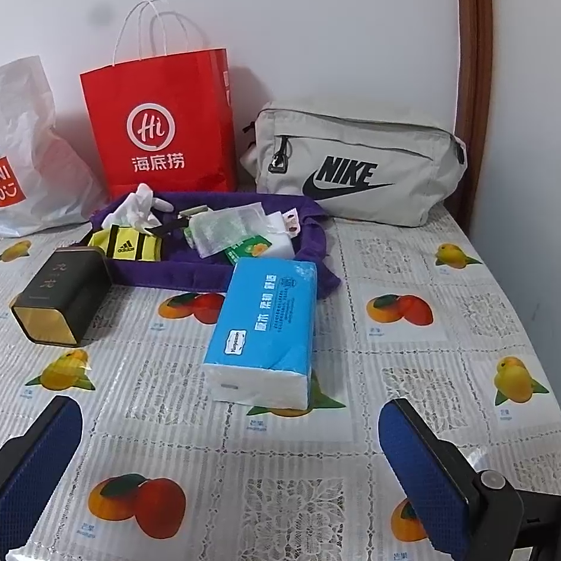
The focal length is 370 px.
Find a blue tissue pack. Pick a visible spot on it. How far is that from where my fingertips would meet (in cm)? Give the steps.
Where the fingertips would meet: at (233, 397), depth ≈ 12.9 cm
Blue tissue pack: at (257, 360), depth ≈ 29.3 cm
Ahead = object depth - fingertip depth = 29.3 - 12.9 = 16.4 cm
Right of the fingertips ≈ 2.1 cm
Down from the fingertips ≈ 1.5 cm
Straight-line distance = sqrt(ahead^2 + right^2 + down^2) = sqrt(16.4^2 + 2.1^2 + 1.5^2) = 16.6 cm
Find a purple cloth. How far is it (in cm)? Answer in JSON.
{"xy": [181, 269], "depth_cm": 44.3}
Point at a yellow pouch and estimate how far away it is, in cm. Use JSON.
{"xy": [119, 243], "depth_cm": 51.1}
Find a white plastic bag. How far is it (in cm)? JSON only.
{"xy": [33, 183], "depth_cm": 53.7}
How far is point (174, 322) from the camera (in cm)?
42.0
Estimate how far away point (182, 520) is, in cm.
24.4
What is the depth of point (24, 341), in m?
0.414
